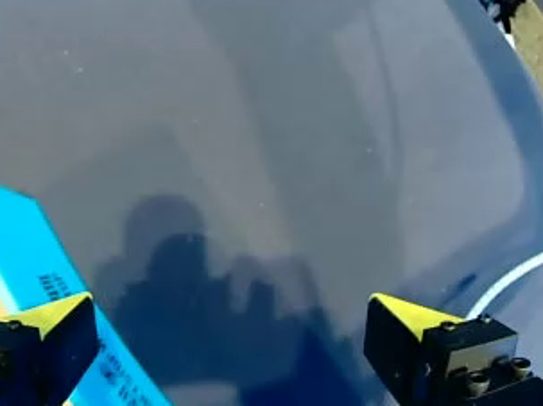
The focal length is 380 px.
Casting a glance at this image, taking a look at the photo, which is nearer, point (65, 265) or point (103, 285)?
point (65, 265)

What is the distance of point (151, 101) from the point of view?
33.6 centimetres

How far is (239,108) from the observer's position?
0.354 meters

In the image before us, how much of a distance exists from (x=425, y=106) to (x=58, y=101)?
15.60 inches

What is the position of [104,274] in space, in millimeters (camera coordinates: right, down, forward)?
(-144, 66, 307)

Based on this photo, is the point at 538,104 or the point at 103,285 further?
the point at 538,104

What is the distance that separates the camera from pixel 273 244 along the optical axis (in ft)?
1.130

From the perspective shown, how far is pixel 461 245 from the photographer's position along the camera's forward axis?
0.391m

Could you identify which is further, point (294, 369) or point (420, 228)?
point (420, 228)

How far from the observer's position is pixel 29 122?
30.6 centimetres

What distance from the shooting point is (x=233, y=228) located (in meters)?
0.338

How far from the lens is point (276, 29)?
375mm

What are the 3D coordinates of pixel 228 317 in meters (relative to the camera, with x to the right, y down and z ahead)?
(-0.036, 0.103, 0.327)

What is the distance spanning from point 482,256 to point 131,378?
38.7cm

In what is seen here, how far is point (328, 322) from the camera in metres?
0.346

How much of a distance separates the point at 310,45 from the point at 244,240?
0.713 ft

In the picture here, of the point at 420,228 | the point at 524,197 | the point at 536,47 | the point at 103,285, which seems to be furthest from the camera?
the point at 536,47

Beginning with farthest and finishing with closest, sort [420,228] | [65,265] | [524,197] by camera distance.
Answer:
1. [524,197]
2. [420,228]
3. [65,265]

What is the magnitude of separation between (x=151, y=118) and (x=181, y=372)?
23.6cm

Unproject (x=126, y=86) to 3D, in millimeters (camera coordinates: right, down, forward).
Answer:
(-139, -110, 332)

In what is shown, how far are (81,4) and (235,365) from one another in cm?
40.1

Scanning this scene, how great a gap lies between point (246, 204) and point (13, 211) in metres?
0.200

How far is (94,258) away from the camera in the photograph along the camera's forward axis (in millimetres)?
306
